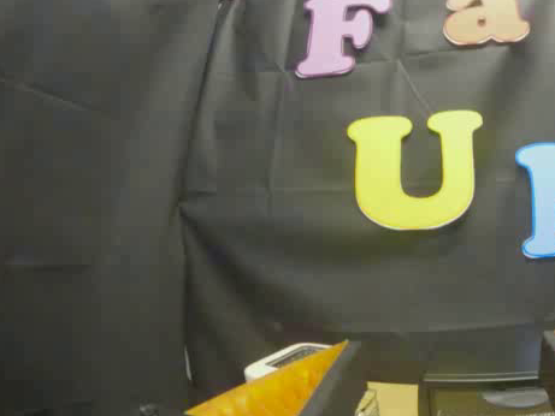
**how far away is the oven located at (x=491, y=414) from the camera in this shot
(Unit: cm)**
44.3 centimeters.

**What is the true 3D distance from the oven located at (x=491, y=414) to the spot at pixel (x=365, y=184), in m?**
0.697 meters.

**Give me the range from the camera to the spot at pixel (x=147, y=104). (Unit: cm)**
106.1 centimeters.

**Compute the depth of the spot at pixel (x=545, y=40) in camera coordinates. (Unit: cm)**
82.0 centimeters.

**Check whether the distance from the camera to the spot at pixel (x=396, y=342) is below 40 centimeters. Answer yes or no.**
No.

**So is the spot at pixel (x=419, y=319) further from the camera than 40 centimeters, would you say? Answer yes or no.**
Yes.

